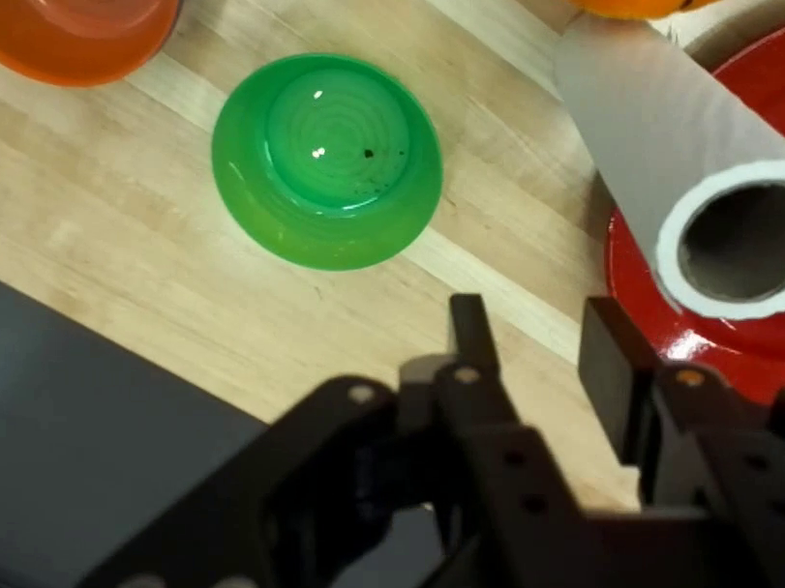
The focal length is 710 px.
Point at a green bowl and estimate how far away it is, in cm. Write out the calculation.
Location: (325, 144)
Edge pixels: (213, 162), (441, 162)
Size in pixels = 441 − 213 = 228 px
Physical size ≈ 11.7 cm
Depth = focal length × physical size / size in pixels = 710 × 11.7 / 228 = 36.4 cm
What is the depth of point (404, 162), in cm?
40.1
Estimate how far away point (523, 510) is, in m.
0.09
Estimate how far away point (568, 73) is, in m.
0.32
